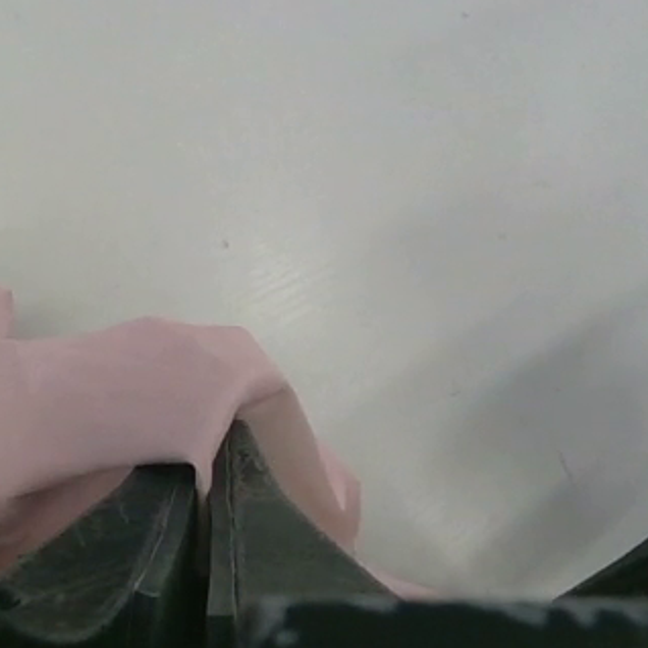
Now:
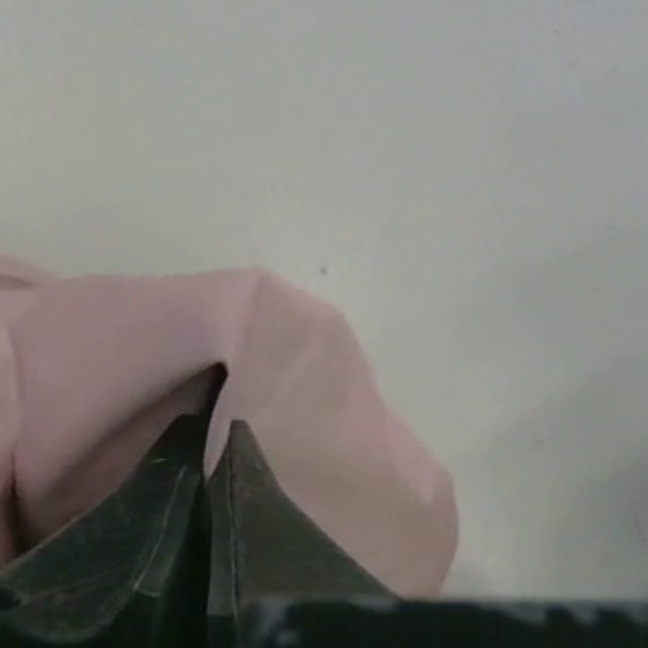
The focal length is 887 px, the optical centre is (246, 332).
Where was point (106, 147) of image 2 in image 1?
out of view
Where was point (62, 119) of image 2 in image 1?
out of view
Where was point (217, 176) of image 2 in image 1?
[101, 161]
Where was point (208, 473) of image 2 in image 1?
on the gripper
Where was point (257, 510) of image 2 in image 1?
on the gripper
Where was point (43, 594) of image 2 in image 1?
on the gripper
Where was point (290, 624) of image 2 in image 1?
on the gripper
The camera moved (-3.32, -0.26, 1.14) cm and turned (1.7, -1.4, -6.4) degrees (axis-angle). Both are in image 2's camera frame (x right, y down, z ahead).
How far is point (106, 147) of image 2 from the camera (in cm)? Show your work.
Same point in image 1: out of view, so can't triangulate
Depth: about 36.1 cm
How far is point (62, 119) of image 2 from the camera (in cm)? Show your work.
Same point in image 1: out of view, so can't triangulate
Depth: about 35.7 cm
